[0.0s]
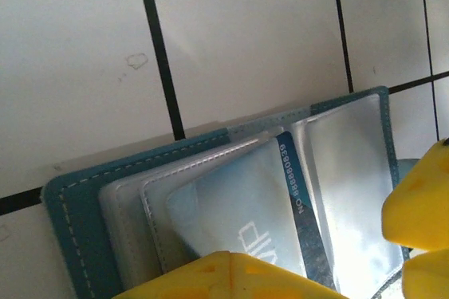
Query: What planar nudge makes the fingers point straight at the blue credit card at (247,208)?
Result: 0.3 inches right and 0.4 inches up.
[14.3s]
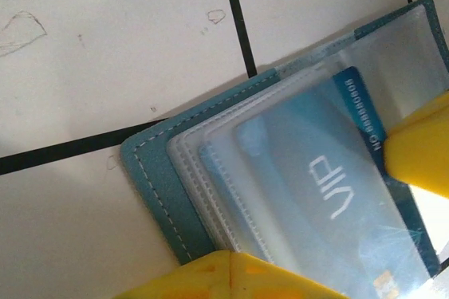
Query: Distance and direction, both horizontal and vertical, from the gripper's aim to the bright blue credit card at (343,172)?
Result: 1.5 inches right and 0.8 inches up.
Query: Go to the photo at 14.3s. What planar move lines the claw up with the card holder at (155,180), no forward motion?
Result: 0.8 inches left and 1.1 inches up.
